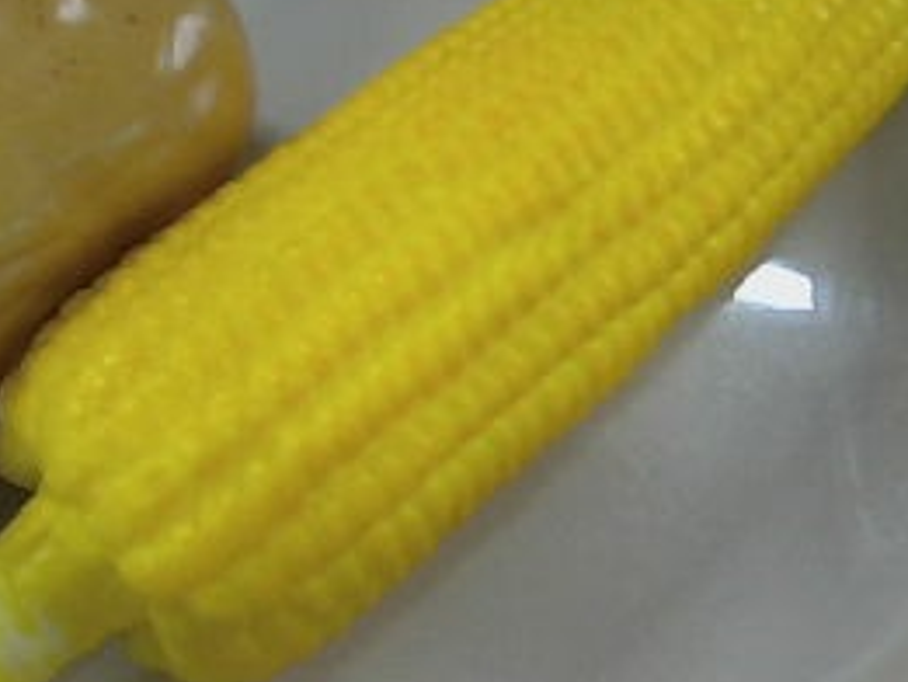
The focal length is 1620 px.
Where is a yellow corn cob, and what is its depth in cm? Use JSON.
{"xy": [252, 426], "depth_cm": 17.9}
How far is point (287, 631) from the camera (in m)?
0.184
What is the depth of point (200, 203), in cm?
20.2
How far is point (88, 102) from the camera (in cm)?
19.4
